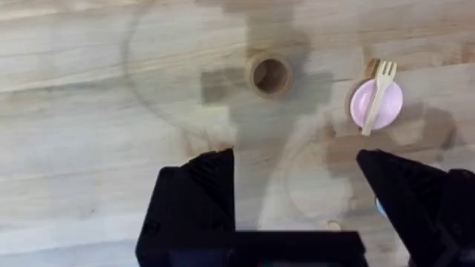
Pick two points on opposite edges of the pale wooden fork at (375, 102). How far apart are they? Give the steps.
Physical span ≈ 11.2 cm
Edge pixels: (365, 135), (389, 61)
Apparent span = √((389 − 365)² + (135 − 61)²) = 78 px
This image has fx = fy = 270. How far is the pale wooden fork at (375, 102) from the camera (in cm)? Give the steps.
Depth = focal length × physical span ÷ apparent span = 270 × 11.2 ÷ 78 = 38.8 cm
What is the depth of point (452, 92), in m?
0.419
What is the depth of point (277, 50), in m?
0.385
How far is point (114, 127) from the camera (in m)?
0.411
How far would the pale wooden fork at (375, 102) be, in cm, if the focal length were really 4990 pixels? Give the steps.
Depth = focal length × physical span ÷ apparent span = 4990 × 11.2 ÷ 78 = 716.5 cm
